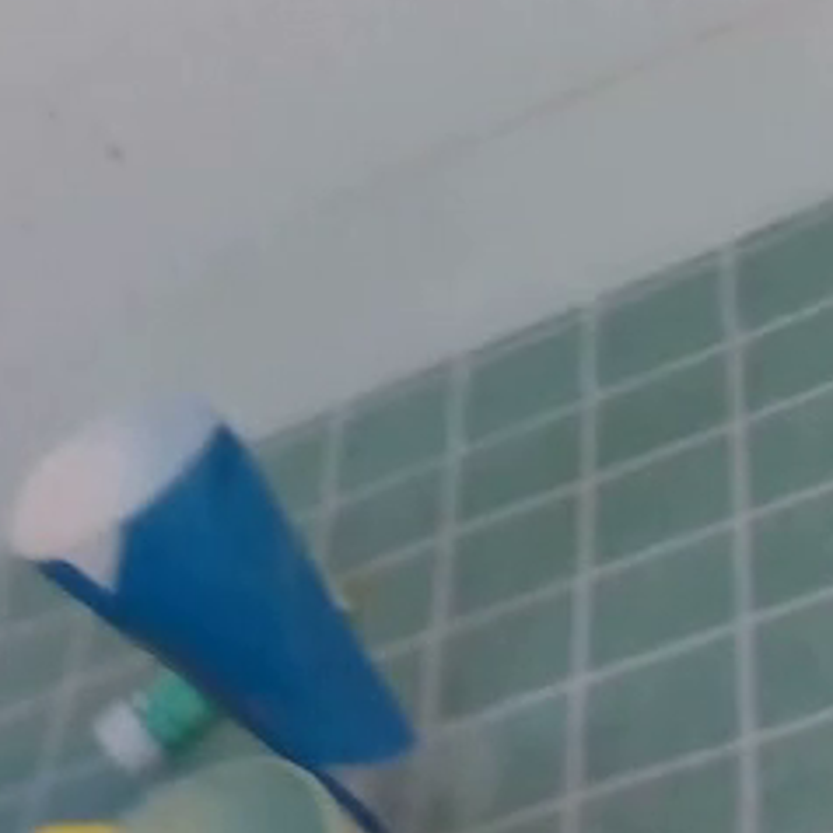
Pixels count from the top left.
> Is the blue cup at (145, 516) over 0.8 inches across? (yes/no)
yes
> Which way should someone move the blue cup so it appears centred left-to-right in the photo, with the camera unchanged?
right
